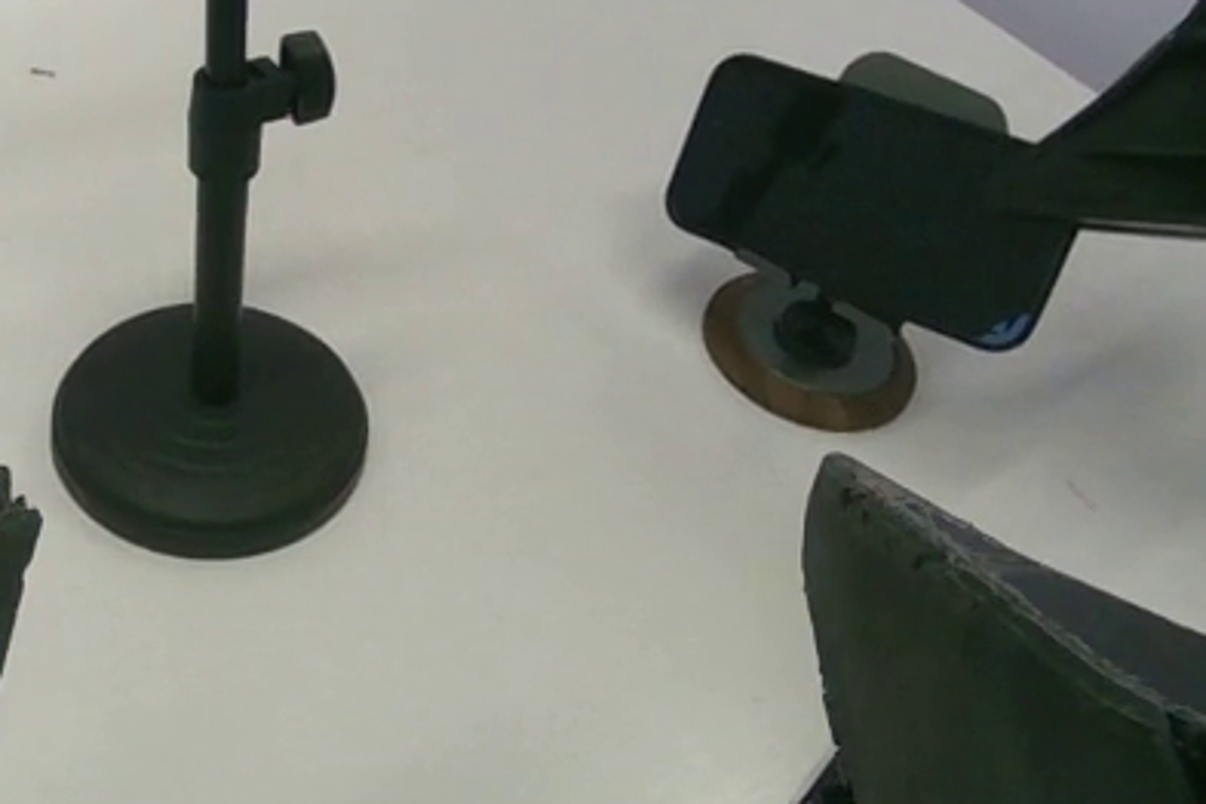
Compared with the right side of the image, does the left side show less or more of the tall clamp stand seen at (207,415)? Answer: more
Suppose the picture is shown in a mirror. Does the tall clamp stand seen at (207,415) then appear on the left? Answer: no
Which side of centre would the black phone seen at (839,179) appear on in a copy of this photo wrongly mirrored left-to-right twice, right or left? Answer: right
